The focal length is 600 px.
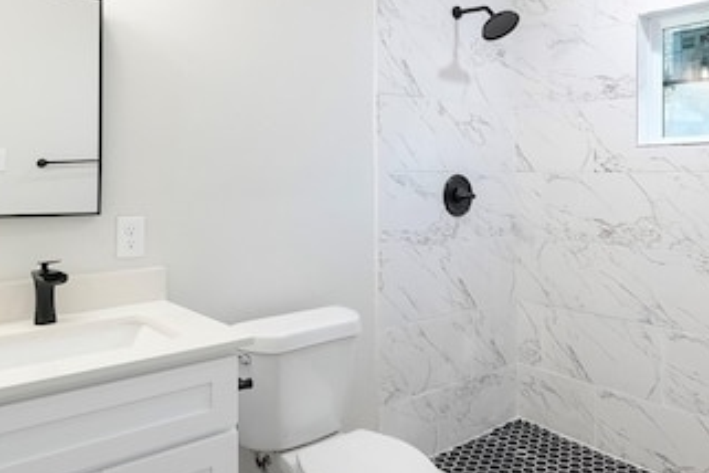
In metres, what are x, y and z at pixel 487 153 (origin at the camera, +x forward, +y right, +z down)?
(2.73, 0.62, -0.39)

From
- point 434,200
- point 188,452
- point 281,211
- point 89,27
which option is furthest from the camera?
point 434,200

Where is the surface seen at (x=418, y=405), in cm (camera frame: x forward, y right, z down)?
(254, 28, 70)

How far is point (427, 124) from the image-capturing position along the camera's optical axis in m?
2.50

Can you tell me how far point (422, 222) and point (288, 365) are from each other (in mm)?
947

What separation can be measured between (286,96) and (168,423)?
1173mm

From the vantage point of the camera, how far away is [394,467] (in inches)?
67.2

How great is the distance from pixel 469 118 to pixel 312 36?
2.85ft

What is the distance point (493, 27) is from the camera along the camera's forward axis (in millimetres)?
2472

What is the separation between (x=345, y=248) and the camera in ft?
7.50

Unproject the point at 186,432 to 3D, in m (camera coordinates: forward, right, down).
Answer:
(1.38, -0.37, 0.43)

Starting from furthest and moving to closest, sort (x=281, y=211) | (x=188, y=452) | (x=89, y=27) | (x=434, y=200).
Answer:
(x=434, y=200) → (x=281, y=211) → (x=89, y=27) → (x=188, y=452)

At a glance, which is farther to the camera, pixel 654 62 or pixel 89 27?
pixel 654 62

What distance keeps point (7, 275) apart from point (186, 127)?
64cm

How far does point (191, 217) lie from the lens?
1.90m

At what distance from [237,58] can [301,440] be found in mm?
1234

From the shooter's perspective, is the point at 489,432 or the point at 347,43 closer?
the point at 347,43

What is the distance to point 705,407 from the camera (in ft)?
7.42

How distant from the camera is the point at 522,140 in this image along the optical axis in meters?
2.81

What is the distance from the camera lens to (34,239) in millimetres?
1646

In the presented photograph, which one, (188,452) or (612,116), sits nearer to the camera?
(188,452)

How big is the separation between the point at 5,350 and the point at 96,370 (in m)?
0.43

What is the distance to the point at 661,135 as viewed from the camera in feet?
7.91
